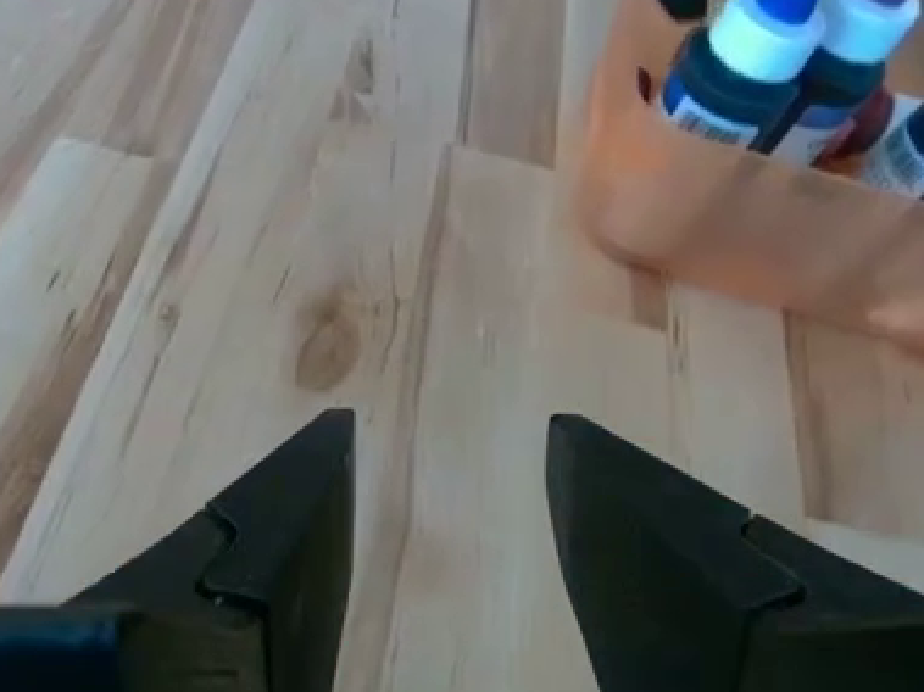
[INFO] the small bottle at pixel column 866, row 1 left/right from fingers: 12.1 centimetres to the right.
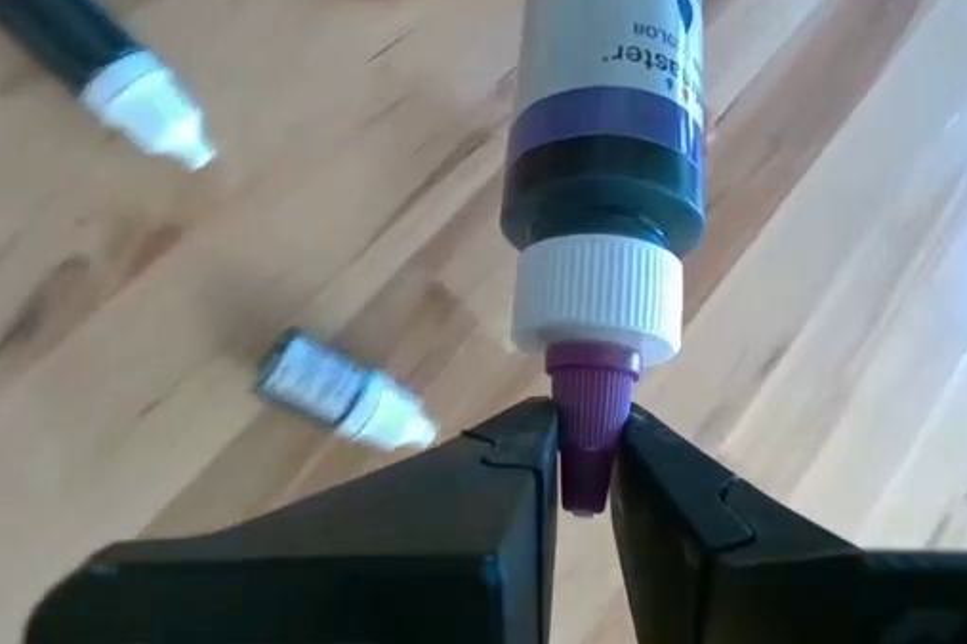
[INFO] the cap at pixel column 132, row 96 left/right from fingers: 9.6 centimetres to the left.
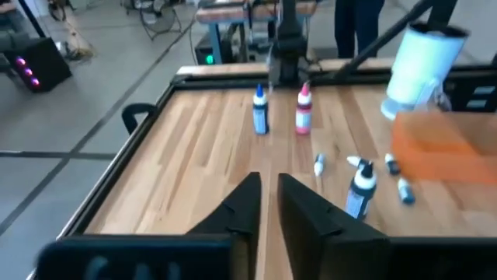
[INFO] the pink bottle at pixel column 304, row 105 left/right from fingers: 10.3 centimetres to the right.
